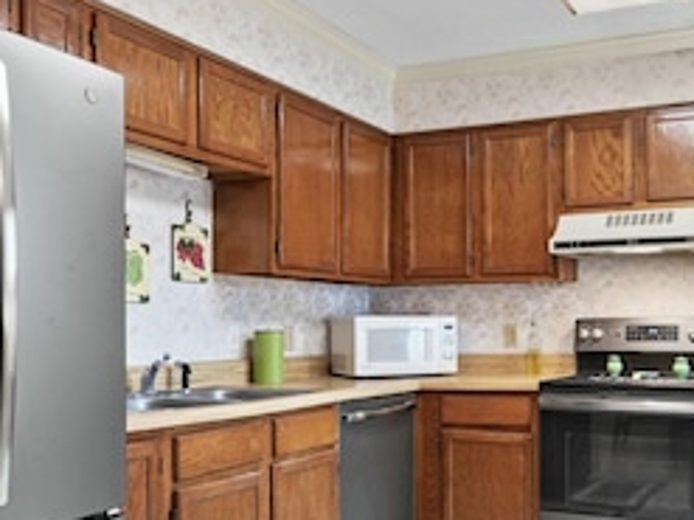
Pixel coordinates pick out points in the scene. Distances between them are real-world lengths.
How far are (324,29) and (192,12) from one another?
88 centimetres

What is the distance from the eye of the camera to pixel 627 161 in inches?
155

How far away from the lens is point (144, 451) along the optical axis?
2455 mm

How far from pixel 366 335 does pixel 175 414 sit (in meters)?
1.58

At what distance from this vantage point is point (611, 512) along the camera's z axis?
3.38 m

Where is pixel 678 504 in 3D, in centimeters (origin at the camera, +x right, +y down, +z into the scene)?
(138, 102, 324)

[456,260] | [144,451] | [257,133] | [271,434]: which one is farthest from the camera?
[456,260]

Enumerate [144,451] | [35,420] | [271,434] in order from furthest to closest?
[271,434] → [144,451] → [35,420]

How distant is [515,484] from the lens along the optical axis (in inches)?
145

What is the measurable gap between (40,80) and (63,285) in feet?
1.53

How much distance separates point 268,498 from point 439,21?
227cm

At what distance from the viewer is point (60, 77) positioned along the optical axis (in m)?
2.11

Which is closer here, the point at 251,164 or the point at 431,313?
the point at 251,164

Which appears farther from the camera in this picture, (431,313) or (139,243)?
(431,313)

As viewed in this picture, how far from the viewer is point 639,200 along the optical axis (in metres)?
3.87

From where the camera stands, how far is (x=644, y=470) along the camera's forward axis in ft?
10.9

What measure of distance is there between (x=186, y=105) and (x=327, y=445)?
138cm

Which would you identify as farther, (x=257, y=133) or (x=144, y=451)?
(x=257, y=133)

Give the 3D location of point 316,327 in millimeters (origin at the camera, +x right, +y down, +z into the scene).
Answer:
(-139, 357, 4326)

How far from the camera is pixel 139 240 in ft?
11.1

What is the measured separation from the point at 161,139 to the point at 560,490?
217 centimetres

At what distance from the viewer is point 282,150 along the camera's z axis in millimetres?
3674

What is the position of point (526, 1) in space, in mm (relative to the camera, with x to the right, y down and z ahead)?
(784, -1094, 3603)
